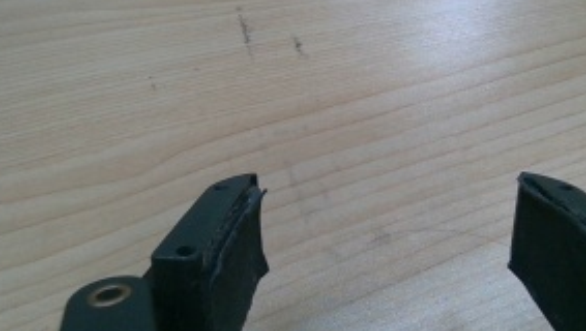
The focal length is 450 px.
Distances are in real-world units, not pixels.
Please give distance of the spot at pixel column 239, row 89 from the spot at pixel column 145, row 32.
Around 63 mm.
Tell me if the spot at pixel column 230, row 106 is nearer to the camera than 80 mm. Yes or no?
No.
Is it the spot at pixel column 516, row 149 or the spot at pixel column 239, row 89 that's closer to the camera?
The spot at pixel column 516, row 149.
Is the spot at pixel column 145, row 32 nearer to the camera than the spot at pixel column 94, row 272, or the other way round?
The spot at pixel column 94, row 272.
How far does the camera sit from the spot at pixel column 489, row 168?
Around 153 mm.
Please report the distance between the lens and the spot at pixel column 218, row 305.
Around 74 mm.
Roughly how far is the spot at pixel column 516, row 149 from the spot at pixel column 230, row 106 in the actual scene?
Around 111 mm.
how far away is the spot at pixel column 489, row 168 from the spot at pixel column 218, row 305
Around 116 mm.
